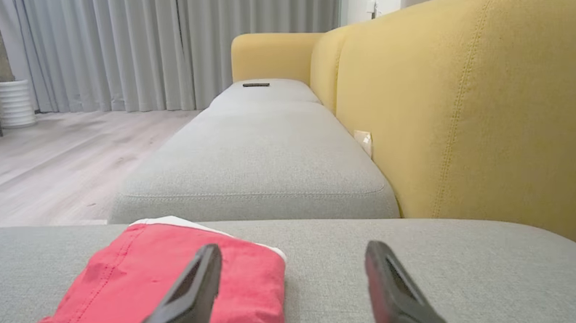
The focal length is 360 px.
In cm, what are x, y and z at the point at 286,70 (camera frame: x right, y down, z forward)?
(-1.4, -67.0, 286.3)

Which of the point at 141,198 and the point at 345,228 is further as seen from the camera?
the point at 141,198

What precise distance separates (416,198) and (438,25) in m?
0.29

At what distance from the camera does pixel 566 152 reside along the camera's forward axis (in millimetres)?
571

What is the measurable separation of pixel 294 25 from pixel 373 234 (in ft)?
11.47

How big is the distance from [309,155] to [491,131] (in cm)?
35.8

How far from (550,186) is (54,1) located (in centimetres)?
416.3

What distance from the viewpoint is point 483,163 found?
0.58 m

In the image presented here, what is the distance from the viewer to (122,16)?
356.8cm

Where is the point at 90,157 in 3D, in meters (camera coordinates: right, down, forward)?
(-1.163, -0.024, 2.141)

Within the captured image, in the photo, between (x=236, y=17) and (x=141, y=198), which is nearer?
(x=141, y=198)

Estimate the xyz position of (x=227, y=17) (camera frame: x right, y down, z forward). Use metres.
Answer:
(-0.565, -1.318, 3.612)

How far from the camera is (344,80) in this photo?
1.48 meters

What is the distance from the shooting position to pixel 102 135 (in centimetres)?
268.9

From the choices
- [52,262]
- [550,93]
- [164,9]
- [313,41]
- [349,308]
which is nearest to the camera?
[349,308]

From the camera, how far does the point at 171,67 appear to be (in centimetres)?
369.3

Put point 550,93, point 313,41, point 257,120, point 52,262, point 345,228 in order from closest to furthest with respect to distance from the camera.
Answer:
point 52,262 < point 345,228 < point 550,93 < point 257,120 < point 313,41

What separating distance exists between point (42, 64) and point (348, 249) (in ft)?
13.78

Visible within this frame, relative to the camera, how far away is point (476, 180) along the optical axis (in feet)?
1.94

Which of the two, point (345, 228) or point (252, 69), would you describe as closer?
point (345, 228)

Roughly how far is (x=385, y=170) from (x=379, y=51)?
33.5 cm

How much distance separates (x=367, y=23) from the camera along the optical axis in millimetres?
1333

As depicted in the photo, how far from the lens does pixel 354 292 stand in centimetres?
29.6
